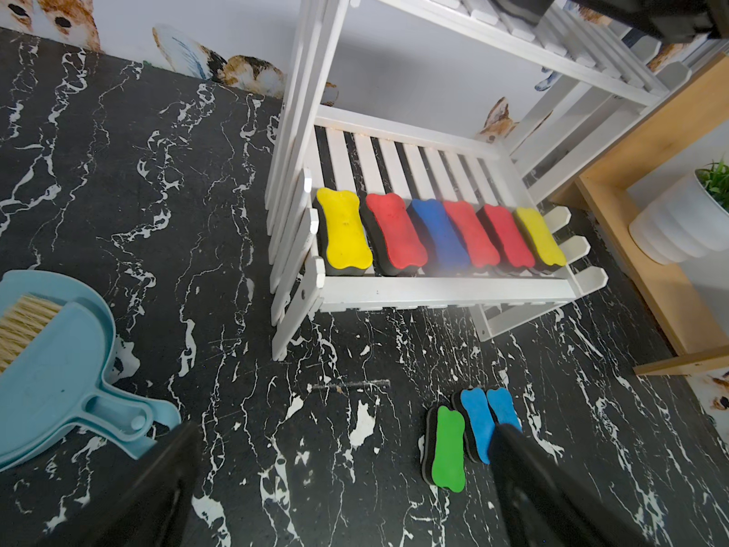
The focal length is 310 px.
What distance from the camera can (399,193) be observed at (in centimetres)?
30.5

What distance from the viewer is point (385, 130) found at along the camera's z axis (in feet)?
1.084

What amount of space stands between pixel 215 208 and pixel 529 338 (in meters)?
0.474

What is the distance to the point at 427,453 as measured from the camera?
12.91 inches

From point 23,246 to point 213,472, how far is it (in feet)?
0.880

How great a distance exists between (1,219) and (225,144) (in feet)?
0.803

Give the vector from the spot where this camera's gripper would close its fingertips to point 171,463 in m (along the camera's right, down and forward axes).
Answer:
(-0.047, 0.000, -0.015)

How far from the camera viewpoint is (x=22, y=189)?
292 mm

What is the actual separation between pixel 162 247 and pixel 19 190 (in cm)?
14.6

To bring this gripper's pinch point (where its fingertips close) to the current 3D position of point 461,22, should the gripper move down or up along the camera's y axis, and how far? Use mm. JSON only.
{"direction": "up", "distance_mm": 187}

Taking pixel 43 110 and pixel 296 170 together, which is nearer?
pixel 296 170

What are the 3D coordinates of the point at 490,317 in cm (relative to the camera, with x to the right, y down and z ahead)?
(17.5, 5.8, 44.5)

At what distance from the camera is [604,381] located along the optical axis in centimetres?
49.6

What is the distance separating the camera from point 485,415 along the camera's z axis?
0.362 meters

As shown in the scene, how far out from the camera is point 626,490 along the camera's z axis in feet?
1.371

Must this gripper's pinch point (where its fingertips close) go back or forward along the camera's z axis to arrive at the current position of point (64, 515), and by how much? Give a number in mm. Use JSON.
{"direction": "back", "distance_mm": 41}

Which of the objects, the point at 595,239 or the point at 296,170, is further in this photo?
the point at 595,239

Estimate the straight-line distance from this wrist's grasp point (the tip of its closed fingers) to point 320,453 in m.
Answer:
0.230

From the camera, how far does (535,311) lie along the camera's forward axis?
0.367 m

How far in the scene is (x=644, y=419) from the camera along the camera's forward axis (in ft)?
1.613

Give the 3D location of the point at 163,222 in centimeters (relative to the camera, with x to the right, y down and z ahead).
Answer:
(-23.0, -5.4, 33.4)

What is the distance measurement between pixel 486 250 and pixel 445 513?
0.812ft

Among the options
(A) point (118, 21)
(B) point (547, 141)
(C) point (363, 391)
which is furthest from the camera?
(A) point (118, 21)

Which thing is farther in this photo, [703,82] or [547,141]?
[703,82]

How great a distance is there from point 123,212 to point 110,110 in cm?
15.7

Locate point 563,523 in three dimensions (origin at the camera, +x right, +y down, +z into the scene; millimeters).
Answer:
(43, 51, 71)

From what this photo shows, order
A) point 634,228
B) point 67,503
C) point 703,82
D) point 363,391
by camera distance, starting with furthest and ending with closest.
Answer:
1. point 634,228
2. point 703,82
3. point 363,391
4. point 67,503
